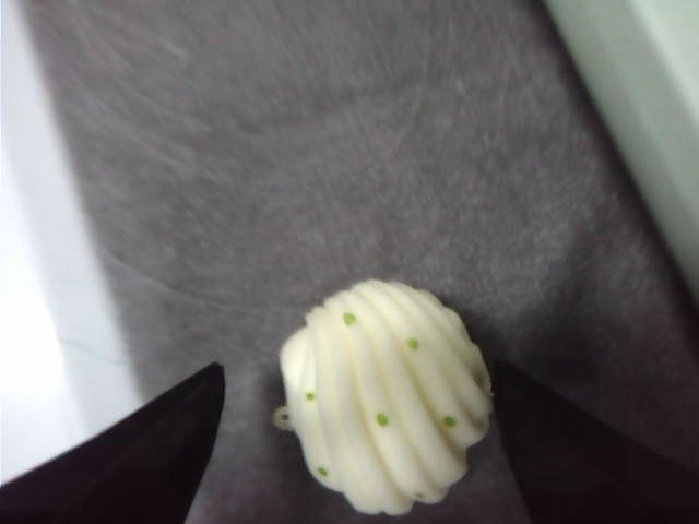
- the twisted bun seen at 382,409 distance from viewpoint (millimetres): 108
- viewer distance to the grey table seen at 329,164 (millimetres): 156
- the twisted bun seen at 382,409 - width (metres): 0.05
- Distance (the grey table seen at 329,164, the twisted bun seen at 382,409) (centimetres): 8
